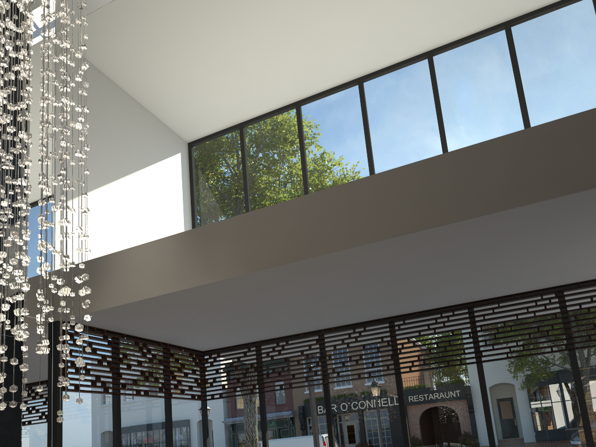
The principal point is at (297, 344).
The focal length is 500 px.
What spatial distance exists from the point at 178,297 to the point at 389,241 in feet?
6.15

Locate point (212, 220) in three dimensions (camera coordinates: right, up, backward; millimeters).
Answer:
(-1188, 1725, -6994)

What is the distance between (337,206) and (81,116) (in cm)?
190

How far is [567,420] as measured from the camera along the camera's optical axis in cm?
487

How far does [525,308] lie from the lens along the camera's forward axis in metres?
5.10

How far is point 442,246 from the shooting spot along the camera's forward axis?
144 inches

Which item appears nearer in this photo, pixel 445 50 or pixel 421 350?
pixel 421 350

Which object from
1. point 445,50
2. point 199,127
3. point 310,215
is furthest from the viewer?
point 199,127

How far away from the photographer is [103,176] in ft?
18.4

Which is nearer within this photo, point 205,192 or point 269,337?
point 269,337

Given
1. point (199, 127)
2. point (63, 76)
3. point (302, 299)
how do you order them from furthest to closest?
point (199, 127)
point (302, 299)
point (63, 76)

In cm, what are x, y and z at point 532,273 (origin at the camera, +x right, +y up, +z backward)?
(210, 64, -451)

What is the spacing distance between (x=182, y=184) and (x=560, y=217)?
5.21 m

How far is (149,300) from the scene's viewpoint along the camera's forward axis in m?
4.29

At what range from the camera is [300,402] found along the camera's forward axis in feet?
19.9

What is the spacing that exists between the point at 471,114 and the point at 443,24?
1038 millimetres

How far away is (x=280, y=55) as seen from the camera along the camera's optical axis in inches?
230

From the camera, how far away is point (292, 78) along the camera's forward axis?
6.25 metres

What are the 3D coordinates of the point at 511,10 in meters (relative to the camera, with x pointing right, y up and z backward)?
(2.35, 3.67, -5.51)

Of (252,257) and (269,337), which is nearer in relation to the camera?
(252,257)

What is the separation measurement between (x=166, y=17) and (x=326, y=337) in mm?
3802

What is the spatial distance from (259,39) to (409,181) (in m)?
3.37

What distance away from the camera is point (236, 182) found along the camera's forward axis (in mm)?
6924
